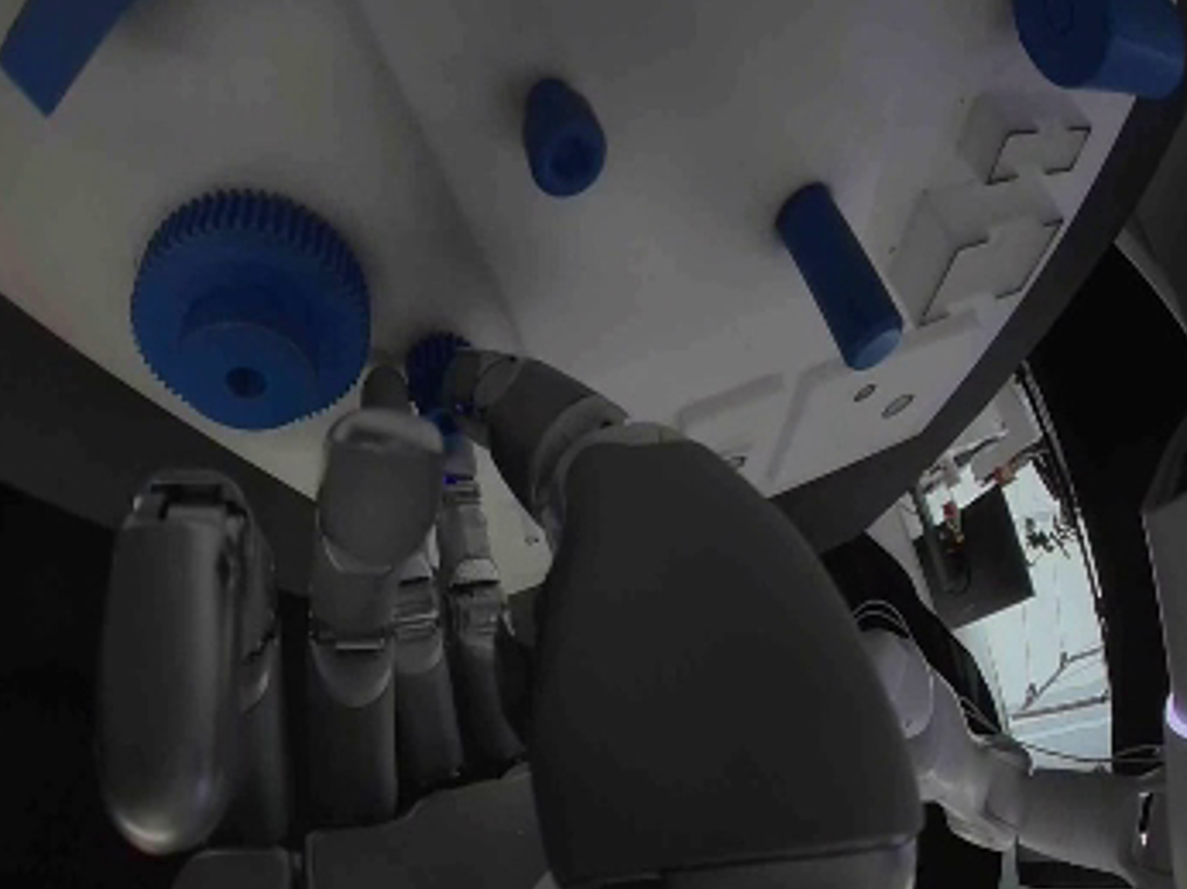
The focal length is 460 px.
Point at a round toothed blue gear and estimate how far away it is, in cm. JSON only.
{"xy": [248, 307], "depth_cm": 8.4}
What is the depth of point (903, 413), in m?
0.253
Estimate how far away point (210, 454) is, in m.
0.150
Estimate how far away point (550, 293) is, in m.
0.113
